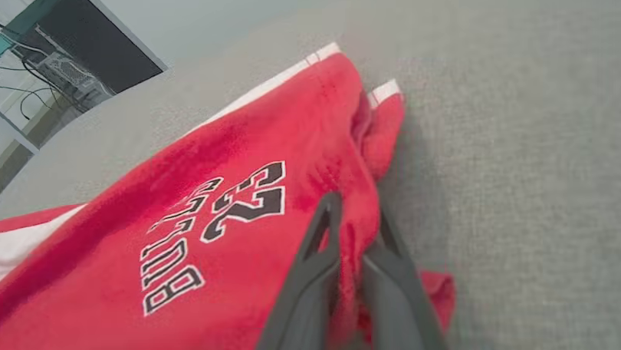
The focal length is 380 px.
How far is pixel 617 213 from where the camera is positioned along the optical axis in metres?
0.10

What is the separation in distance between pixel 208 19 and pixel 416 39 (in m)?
0.67

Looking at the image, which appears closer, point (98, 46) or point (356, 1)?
point (356, 1)

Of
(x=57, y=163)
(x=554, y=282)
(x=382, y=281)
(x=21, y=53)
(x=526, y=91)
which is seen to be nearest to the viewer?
(x=382, y=281)

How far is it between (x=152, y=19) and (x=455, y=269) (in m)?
0.85

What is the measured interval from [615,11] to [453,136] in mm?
86

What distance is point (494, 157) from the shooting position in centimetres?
13.4

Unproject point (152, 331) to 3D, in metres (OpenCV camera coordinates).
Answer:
(-0.057, 0.057, 0.143)

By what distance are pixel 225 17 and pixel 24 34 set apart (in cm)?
87.7

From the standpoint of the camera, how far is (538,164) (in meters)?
0.12

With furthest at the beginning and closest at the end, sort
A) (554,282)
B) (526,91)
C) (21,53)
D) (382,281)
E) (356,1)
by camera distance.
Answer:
(21,53) > (356,1) > (526,91) > (554,282) > (382,281)

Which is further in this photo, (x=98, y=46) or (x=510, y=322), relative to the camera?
(x=98, y=46)

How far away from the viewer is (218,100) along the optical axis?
30.3cm

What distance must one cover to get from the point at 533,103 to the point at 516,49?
0.04 meters

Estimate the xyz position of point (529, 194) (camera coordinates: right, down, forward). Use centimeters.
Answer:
(7.2, 0.7, 11.9)

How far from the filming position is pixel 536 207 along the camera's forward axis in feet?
0.38

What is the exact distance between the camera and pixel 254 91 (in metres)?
0.27

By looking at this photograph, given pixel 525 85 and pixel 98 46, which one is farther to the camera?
pixel 98 46

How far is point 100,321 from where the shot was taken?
6.53 inches

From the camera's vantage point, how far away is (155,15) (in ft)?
2.60

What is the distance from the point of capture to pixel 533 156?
125 millimetres

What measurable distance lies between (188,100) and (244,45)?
0.245 ft

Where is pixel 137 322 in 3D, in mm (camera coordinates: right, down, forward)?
(-66, 57, 152)
